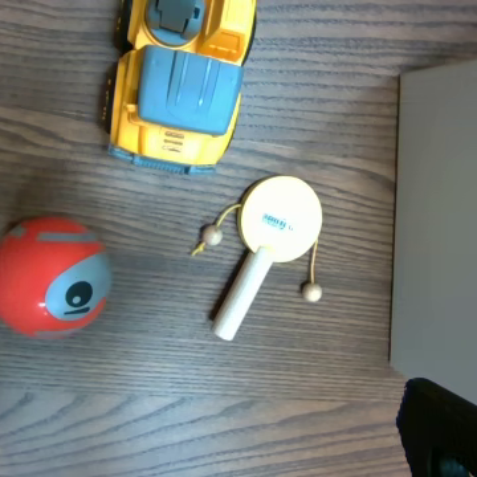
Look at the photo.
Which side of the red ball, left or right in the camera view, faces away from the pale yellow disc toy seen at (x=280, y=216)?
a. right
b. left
b. left
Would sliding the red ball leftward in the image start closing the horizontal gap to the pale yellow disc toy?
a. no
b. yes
a. no
